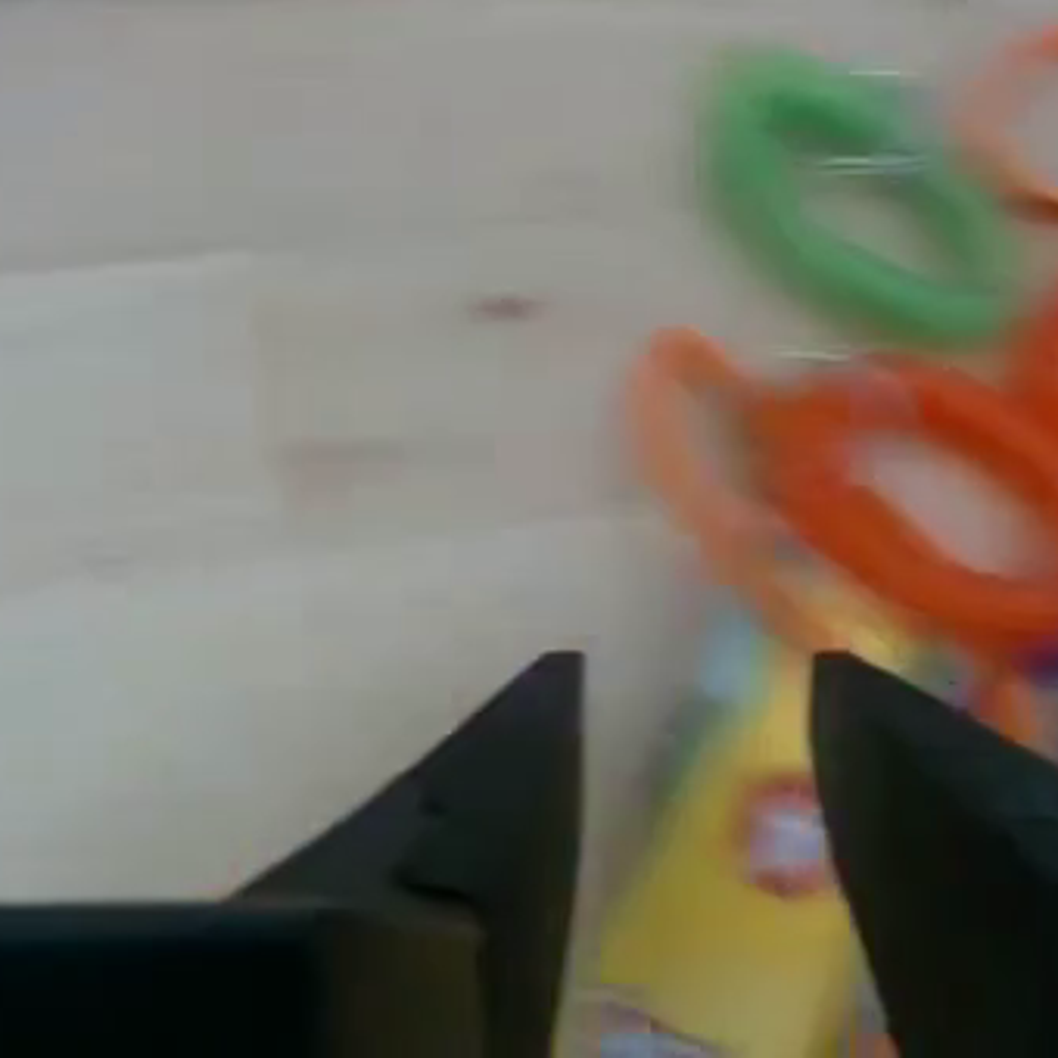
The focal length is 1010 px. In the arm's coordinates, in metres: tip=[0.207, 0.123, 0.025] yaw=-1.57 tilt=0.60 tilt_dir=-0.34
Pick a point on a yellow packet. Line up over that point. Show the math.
Yellow packet: pixel (757, 872)
Where the gripper would land: (622, 695)
Error right in the picture ~ 0.015 m
Error up in the picture ~ -0.023 m
Picture right, in the arm's axes = (cos(yaw), sin(yaw)) = (cos(-1.57), sin(-1.57)) = (0.001, -1.000)
Picture up, in the arm's axes = (-sin(yaw), cos(yaw)) = (1.000, 0.001)
Move = error right * picture right + error up * picture up = 0.015 * (0.001, -1.000) + (-0.023) * (1.000, 0.001) = (-0.023, -0.015) m
Goal = tip + move = (0.207, 0.123) + (-0.023, -0.015) = (0.184, 0.108) m
Distance to move = sqrt((-0.023)**2 + (-0.015)**2) = 0.027 m
Lined up before moving (within 0.02 m)? 0.027 >= 0.02, so no
